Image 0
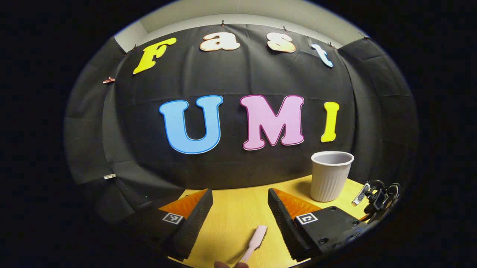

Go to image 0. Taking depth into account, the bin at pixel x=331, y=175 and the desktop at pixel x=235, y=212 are 46 cm apart.
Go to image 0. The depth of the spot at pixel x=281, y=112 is 56 cm.
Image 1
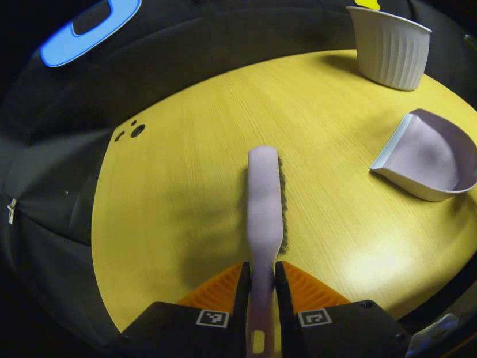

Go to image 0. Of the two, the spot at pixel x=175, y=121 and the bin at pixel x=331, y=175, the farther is the spot at pixel x=175, y=121.
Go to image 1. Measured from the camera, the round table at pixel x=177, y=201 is 25 cm away.
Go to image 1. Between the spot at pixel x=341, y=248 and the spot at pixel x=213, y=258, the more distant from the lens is the spot at pixel x=213, y=258.
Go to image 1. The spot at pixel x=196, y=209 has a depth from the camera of 24 cm.
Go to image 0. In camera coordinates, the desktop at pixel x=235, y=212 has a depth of 44 cm.
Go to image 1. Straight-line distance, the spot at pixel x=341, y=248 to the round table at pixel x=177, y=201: 22 cm.
